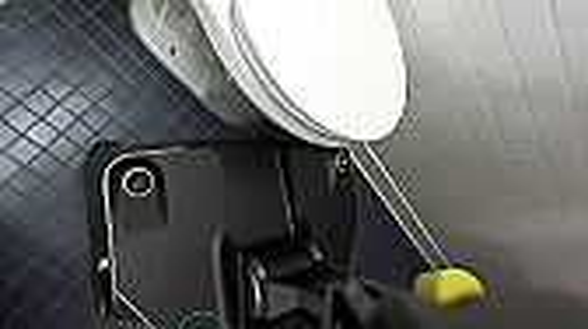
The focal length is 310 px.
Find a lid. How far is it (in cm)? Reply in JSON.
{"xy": [320, 43], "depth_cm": 58.3}
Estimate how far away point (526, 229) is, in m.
1.094
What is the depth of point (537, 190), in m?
0.926
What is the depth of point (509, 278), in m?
1.446
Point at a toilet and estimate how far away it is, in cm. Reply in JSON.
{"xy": [288, 64], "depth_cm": 54.5}
